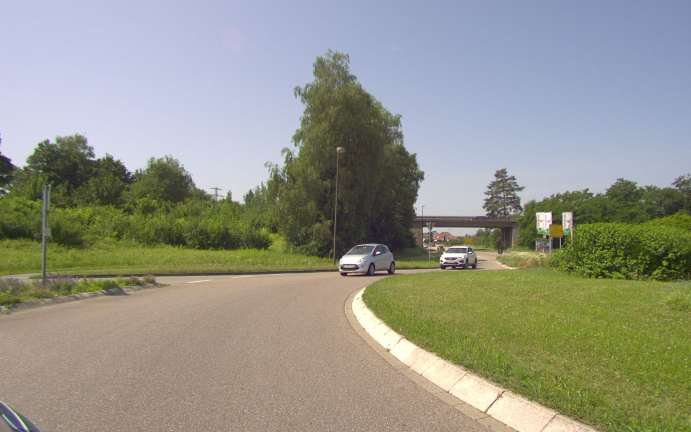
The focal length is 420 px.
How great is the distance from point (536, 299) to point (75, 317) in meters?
8.83

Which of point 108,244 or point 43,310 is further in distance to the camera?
point 108,244

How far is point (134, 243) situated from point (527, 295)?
3277 centimetres

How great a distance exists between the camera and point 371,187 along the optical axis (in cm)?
4024

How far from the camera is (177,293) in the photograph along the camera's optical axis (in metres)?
12.4

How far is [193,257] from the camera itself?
31.5 meters

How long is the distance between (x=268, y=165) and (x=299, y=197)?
451 centimetres

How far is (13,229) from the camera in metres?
29.2

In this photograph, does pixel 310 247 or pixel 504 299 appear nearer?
pixel 504 299

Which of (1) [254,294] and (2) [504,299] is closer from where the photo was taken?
(2) [504,299]

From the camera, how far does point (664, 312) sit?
5986mm

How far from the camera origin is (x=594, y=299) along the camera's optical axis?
23.8 feet

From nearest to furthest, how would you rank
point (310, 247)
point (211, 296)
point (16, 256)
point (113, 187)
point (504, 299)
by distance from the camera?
1. point (504, 299)
2. point (211, 296)
3. point (16, 256)
4. point (310, 247)
5. point (113, 187)

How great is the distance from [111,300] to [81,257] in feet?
62.4

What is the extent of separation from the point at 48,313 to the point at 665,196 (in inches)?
3697

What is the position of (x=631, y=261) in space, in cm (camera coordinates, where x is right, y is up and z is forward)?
(841, -128, 1193)

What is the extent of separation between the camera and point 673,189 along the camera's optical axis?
76.3 meters

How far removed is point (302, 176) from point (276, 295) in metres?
26.9

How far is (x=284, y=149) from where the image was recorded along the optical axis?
4082 cm

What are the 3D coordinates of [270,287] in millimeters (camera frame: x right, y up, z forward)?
(-2387, -2219, 13329)

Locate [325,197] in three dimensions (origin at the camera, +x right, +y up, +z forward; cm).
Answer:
(-183, 164, 3829)

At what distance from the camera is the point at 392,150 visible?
147ft

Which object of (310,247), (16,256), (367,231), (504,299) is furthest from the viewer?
(367,231)
